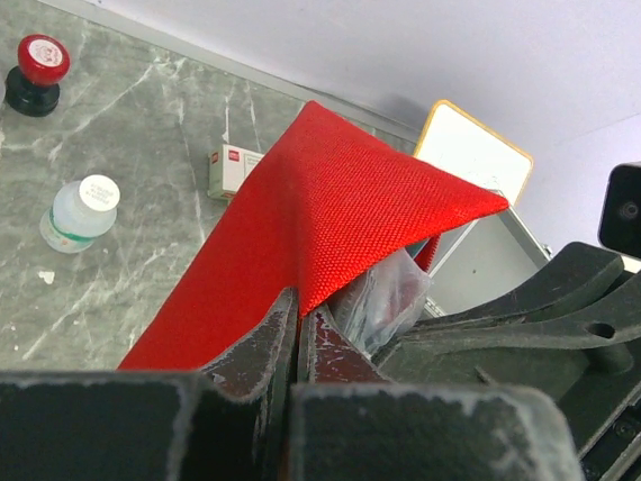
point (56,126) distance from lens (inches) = 16
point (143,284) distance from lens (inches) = 17
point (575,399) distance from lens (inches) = 6
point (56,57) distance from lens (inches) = 14
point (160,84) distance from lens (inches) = 19
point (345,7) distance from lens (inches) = 20
